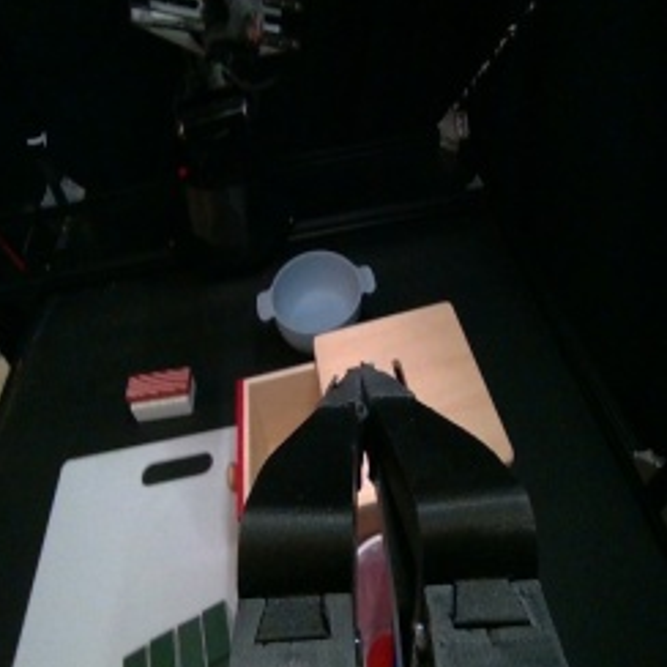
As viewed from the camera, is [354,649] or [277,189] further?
[277,189]

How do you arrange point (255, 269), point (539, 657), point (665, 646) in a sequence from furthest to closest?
point (255, 269) → point (665, 646) → point (539, 657)

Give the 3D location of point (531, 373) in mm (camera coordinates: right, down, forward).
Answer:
(229, 34, 487)

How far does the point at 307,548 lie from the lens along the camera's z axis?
0.07m

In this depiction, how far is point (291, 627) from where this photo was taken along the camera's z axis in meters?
0.07

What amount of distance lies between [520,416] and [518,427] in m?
0.01

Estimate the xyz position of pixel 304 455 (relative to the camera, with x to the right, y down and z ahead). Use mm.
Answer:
(-6, 19, 90)

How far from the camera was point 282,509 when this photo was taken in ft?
0.24

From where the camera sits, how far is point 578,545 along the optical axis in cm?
39.8

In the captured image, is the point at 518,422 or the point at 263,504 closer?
the point at 263,504

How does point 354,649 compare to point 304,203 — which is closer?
point 354,649

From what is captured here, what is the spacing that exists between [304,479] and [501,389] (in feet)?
1.45

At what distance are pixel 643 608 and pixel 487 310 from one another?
0.27 m

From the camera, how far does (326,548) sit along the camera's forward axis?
71mm

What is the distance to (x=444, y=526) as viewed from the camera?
0.07 meters

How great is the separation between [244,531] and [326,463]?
2.1 cm

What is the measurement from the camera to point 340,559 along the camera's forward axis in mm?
70

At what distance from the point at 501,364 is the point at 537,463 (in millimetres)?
94

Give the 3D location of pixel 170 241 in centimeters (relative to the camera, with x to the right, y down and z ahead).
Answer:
(-23.1, -9.8, 61.2)

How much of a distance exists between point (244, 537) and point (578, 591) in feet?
1.37

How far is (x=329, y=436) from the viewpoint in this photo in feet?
0.32

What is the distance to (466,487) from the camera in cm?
7.6

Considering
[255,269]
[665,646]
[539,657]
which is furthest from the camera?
[255,269]
